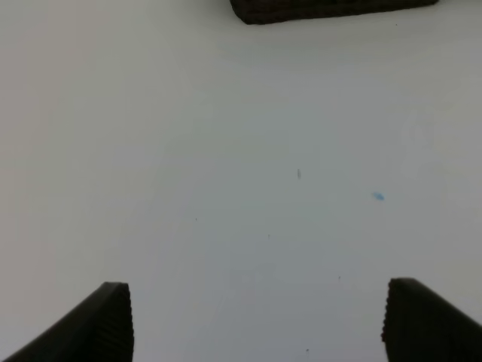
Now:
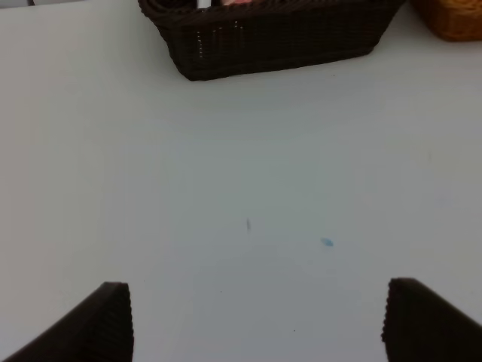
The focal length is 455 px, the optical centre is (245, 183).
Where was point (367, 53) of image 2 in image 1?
[434, 3]
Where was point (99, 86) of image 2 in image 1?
[156, 26]
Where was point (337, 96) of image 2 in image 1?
[399, 47]
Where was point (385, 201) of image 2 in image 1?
[441, 158]
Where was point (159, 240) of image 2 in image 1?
[211, 181]
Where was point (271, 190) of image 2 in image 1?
[324, 140]
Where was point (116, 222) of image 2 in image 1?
[171, 161]
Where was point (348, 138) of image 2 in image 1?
[407, 91]
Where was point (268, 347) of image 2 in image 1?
[313, 289]
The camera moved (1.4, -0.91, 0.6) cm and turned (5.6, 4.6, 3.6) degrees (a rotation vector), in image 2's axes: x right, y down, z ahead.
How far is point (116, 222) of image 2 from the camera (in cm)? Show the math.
In image 1: (171, 161)
Lens distortion: small
With the camera's turn undone = (171, 161) rotated by (-5.6, -4.6, -3.6) degrees = (133, 211)
Parallax in x = 133 - 116 = 17 px
Pixels from centre = 133 - 245 = -112 px
Depth = (focal length · move right - pixels from centre · move ahead) / parallax = (455 · 1.4 - (-112) · 0.6) / 17 = (637 - (-67.2)) / 17 = 704.2 / 17 = 41.4 cm
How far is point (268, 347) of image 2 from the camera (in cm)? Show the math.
In image 1: (313, 289)
Lens distortion: small
With the camera's turn undone = (313, 289) rotated by (-5.6, -4.6, -3.6) degrees = (285, 332)
Parallax in x = 285 - 268 = 17 px
Pixels from centre = 285 - 245 = 40 px
Depth = (focal length · move right - pixels from centre · move ahead) / parallax = (455 · 1.4 - 40 · 0.6) / 17 = (637 - 24) / 17 = 613 / 17 = 36.1 cm
